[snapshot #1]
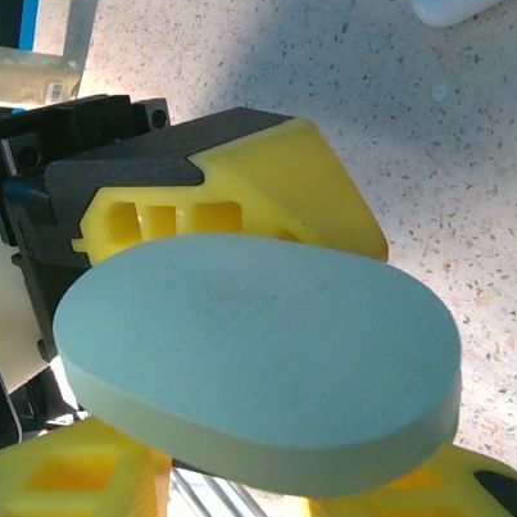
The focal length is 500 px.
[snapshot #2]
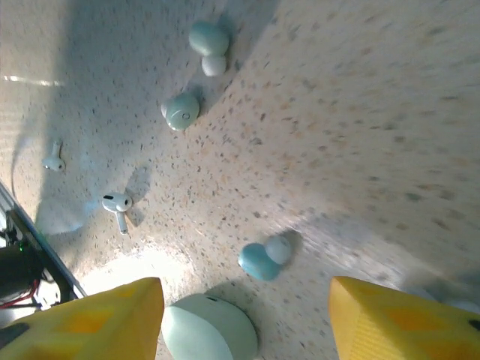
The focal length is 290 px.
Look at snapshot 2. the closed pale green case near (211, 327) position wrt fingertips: Left: 1.7 cm, then down: 5.9 cm, then forward: 3.2 cm
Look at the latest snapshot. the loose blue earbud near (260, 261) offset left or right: Right: 0.8 cm
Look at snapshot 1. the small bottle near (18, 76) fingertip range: 42.0 cm
